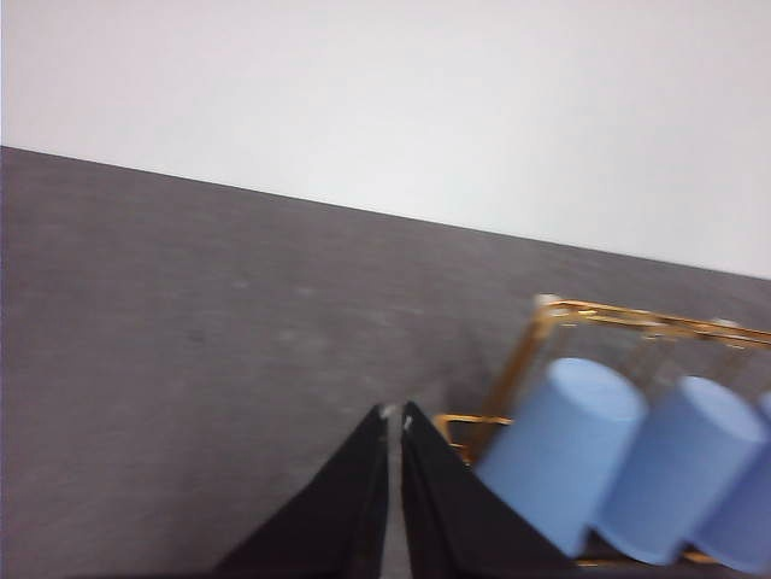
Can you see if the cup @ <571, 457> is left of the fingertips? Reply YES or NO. NO.
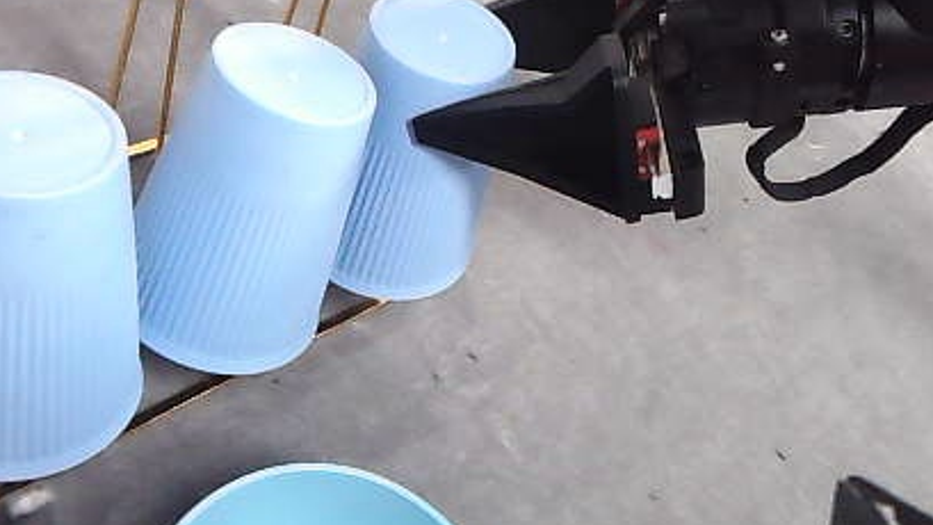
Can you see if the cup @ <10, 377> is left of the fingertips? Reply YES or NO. YES.
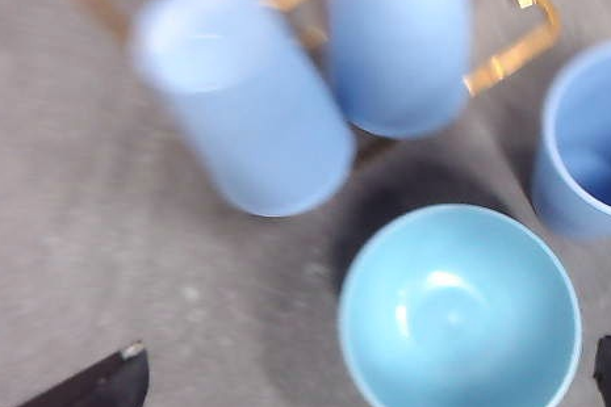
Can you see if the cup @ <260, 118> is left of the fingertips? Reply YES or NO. YES.
